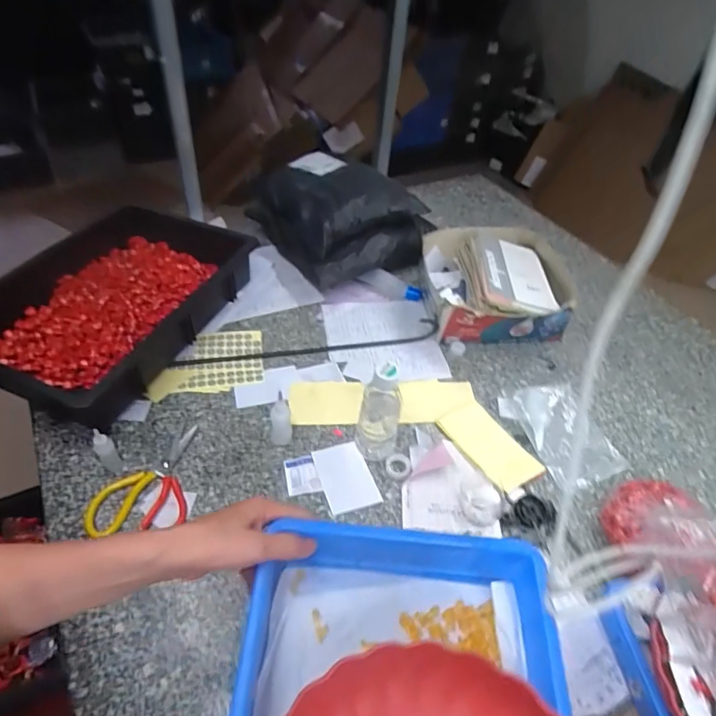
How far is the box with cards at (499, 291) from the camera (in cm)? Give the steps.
Edge pixels: (425, 287), (574, 287)
Physical size ≈ 29.0 cm
Apparent size = 574 - 425 = 149 px
Focal length ≈ 490 px
Distance = focal length * physical size / apparent size = 490 * 29.0 / 149 = 95.4 cm
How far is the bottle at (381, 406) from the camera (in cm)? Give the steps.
Edge pixels: (388, 362), (373, 461)
Physical size ≈ 13.9 cm
Apparent size = sqrt((388 - 373)^2 + (461 - 362)^2) = 100 px
Distance = focal length * physical size / apparent size = 490 * 13.9 / 100 = 68.1 cm
